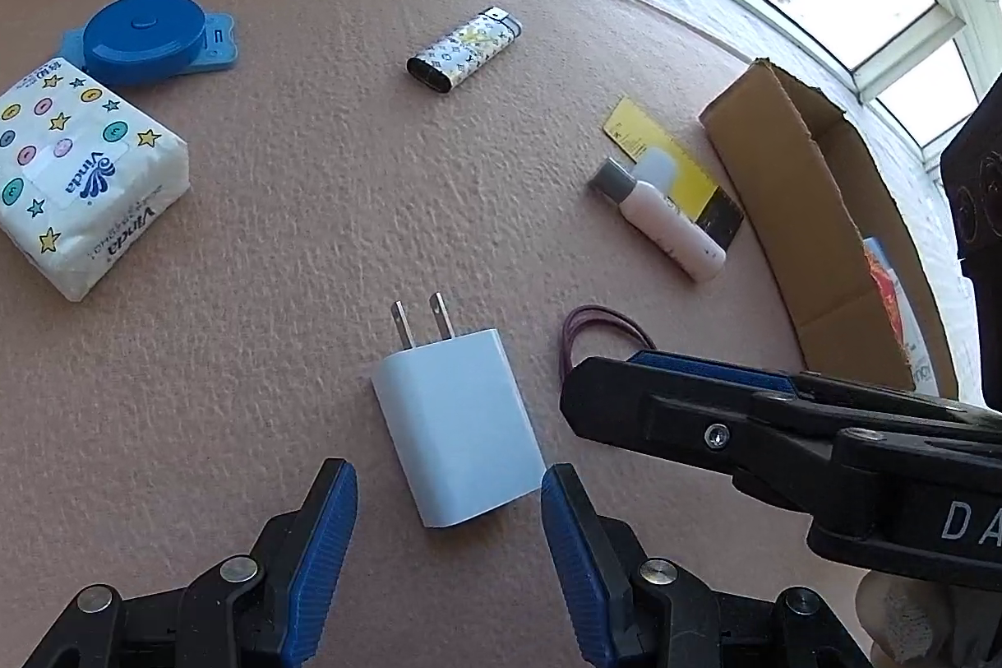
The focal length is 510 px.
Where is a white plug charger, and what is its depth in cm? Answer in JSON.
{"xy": [453, 407], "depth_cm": 13.1}
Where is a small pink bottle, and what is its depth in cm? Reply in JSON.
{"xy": [644, 206], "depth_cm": 20.1}
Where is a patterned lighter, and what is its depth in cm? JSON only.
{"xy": [448, 62], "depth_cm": 19.4}
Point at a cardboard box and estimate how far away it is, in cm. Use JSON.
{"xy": [800, 165], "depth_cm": 21.7}
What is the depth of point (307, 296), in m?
0.15
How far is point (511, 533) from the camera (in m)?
0.15
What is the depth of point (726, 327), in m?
0.22
